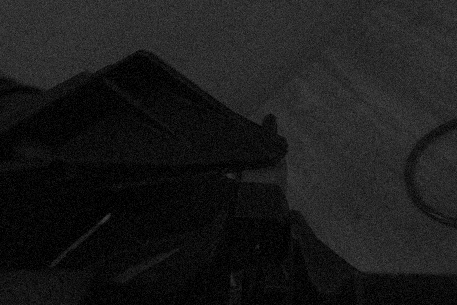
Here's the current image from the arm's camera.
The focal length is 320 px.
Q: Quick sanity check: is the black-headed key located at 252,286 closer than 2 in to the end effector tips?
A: Yes
